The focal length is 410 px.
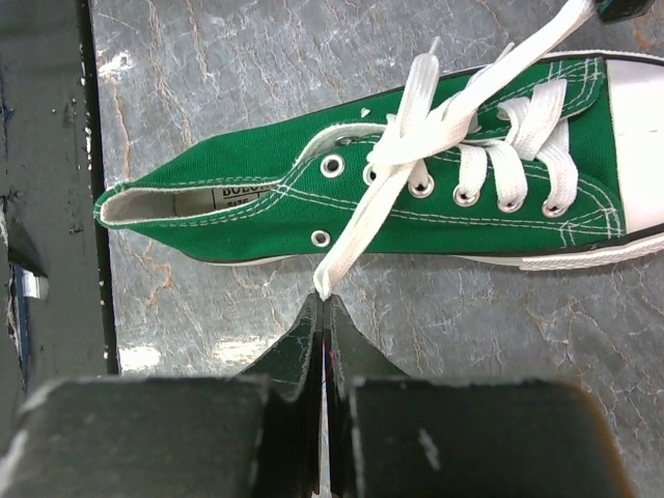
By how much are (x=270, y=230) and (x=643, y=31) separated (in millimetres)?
195

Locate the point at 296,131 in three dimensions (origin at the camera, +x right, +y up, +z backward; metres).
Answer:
(-0.015, 0.054, -0.184)

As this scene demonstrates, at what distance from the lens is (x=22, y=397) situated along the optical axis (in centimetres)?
25.7

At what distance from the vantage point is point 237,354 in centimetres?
22.9

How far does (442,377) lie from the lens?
0.204 metres

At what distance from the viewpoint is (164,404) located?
3.3cm

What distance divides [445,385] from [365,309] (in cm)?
18.0

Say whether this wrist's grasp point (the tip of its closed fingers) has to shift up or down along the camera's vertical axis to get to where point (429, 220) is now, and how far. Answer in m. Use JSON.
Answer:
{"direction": "up", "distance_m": 0.032}

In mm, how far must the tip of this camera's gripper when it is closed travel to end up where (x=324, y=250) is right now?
41

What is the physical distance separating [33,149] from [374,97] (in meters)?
0.224

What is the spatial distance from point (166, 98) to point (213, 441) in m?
0.252

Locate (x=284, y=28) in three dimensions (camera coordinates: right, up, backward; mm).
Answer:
(-25, 124, -225)

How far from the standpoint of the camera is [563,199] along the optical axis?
14.7cm

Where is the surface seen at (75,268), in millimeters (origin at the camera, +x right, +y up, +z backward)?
(-160, -12, -253)

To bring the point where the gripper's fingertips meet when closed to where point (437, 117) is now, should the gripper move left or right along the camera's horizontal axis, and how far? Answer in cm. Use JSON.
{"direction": "right", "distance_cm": 3.8}

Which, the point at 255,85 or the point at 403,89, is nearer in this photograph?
the point at 403,89

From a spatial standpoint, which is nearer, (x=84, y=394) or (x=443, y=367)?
(x=84, y=394)

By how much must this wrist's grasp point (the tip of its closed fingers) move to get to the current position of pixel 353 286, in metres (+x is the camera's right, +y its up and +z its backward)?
(0.014, 0.001, -0.066)

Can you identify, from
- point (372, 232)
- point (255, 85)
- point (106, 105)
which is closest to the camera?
point (372, 232)

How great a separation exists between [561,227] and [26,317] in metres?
0.308

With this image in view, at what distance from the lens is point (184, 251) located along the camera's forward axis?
194mm

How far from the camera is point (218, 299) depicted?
0.232 meters

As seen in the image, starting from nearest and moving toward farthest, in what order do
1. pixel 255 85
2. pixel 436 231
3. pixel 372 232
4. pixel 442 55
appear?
pixel 372 232, pixel 436 231, pixel 442 55, pixel 255 85

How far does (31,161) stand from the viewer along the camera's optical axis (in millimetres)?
260

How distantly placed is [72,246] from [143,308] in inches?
2.52

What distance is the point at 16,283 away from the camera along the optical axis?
0.258 m

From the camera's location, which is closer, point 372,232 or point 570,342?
point 372,232
